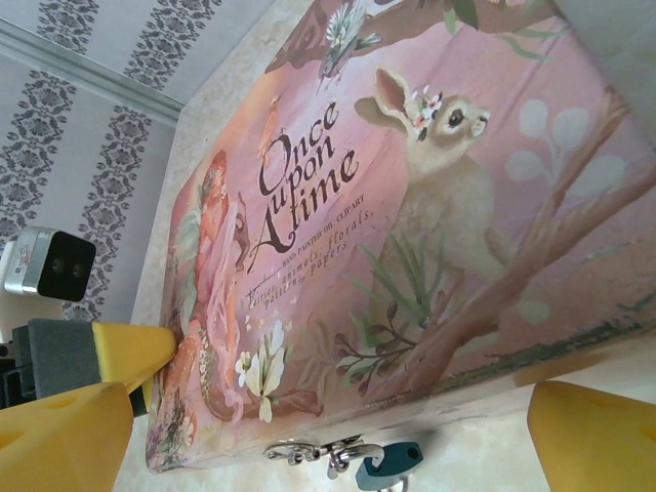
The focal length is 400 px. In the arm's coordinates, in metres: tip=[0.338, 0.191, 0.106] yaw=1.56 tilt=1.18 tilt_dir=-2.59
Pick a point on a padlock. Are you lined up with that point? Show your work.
Padlock: at (391, 462)
Where the gripper would land if lowered straight down: (362, 404)
Gap right in the picture ≈ -0.051 m (measured parallel to the ground, though from here the point appears right of the landing spot)
Gap up in the picture ≈ -0.016 m
Picture right, in the arm's axes = (cos(yaw), sin(yaw)) = (cos(1.56), sin(1.56)) = (0.011, 1.000)
Picture up, in the arm's axes = (-sin(yaw), cos(yaw)) = (-1.000, 0.011)
Move = gap right * picture right + gap up * picture up = -0.051 * (0.011, 1.000) + (-0.016) * (-1.000, 0.011) = (0.015, -0.051) m
New position = tip + move = (0.338, 0.191) + (0.015, -0.051) = (0.353, 0.140) m
Distance to move = sqrt(0.015^2 + (-0.051)^2) = 0.053 m
Lined up (within 0.02 m)? 0.053 >= 0.02, so no
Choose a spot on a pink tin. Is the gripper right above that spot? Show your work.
Pink tin: at (431, 204)
Where the gripper would land if lowered straight down: (362, 404)
Gap right in the picture ≈ 0.029 m
Gap up in the picture ≈ 0.043 m
Picture right, in the arm's axes = (cos(yaw), sin(yaw)) = (cos(1.56), sin(1.56)) = (0.011, 1.000)
Picture up, in the arm's axes = (-sin(yaw), cos(yaw)) = (-1.000, 0.011)
Move = gap right * picture right + gap up * picture up = 0.029 * (0.011, 1.000) + 0.043 * (-1.000, 0.011) = (-0.043, 0.029) m
New position = tip + move = (0.338, 0.191) + (-0.043, 0.029) = (0.295, 0.220) m
Distance to move = sqrt((-0.043)^2 + 0.029^2) = 0.052 m
Lined up (within 0.02 m)? 0.052 >= 0.02, so no
